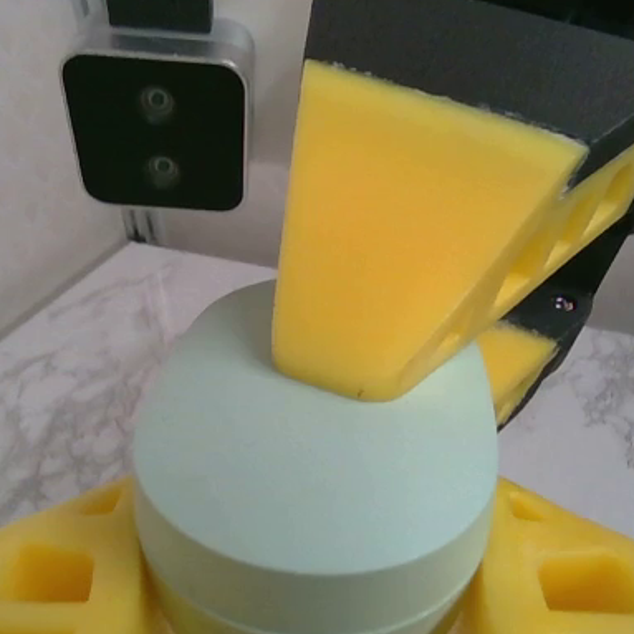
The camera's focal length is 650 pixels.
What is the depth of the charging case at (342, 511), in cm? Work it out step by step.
True span ≈ 3.6 cm
Opposite edges: (133, 445), (482, 556)
Apparent span = √((482 − 133)² + (556 − 445)²) = 366 px
Distance from the camera = focal length × true span / apparent span = 650 × 3.6 / 366 = 6.4 cm
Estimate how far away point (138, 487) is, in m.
0.062
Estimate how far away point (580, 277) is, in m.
0.140
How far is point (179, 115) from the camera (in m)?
0.147
